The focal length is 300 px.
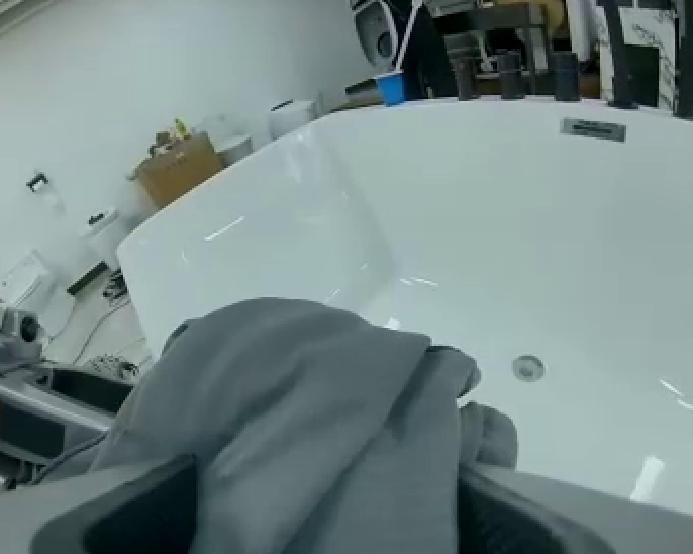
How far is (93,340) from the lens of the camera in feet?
4.852

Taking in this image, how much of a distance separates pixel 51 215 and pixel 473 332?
10.917 feet

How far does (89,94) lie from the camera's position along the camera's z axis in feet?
6.550

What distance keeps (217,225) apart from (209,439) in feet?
2.367

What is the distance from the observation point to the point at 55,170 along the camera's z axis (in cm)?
198.3

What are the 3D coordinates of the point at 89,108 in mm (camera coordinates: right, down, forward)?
(-2217, -1585, 2035)

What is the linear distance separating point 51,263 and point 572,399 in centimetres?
361.4

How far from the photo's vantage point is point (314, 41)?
3.265 metres

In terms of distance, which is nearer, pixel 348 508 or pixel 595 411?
pixel 348 508

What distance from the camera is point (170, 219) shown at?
66.5 cm

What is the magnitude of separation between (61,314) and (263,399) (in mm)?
2936

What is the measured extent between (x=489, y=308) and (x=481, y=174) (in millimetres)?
320

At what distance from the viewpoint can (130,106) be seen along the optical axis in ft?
7.440

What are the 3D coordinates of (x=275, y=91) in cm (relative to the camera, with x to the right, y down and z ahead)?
(-75.5, -210.5, 316.4)

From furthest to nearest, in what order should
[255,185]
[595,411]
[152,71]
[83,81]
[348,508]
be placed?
[152,71] → [83,81] → [255,185] → [595,411] → [348,508]

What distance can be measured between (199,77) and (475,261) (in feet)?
10.575

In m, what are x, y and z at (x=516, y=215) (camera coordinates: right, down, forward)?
(0.352, -0.133, 0.600)

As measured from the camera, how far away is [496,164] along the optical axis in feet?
1.913

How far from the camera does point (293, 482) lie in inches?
2.71

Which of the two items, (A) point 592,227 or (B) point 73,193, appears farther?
(B) point 73,193

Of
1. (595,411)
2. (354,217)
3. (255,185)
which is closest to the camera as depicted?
(595,411)

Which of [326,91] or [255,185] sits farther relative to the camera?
[326,91]

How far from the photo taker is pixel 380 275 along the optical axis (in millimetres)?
911
